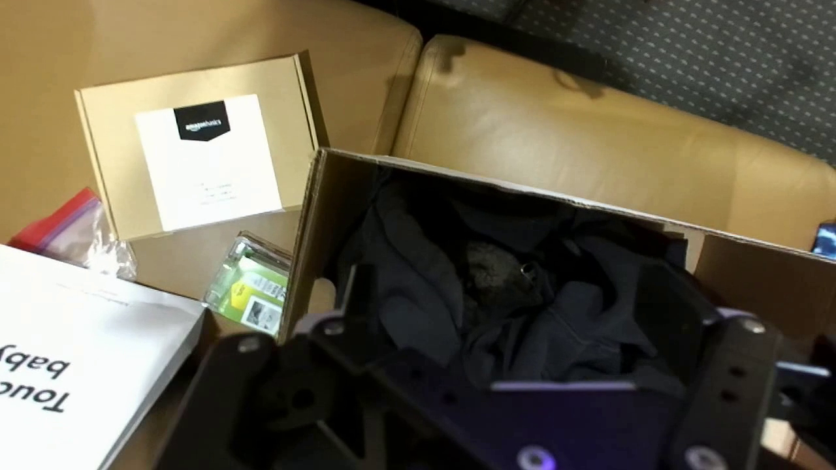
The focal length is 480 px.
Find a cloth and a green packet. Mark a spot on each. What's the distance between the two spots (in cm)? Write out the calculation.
Cloth: pixel (418, 293), depth: about 33.8 cm
Green packet: pixel (255, 288), depth: about 54.6 cm
Gap in the image plane: about 18.8 cm
Depth gap = 54.6 - 33.8 = 20.8 cm
Straight-line distance = sqrt(gap in the image plane^2 + depth gap^2) = sqrt(18.8^2 + 20.8^2) = 28.0 cm
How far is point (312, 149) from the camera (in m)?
0.531
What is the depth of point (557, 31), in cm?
104.8
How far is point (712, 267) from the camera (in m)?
0.543
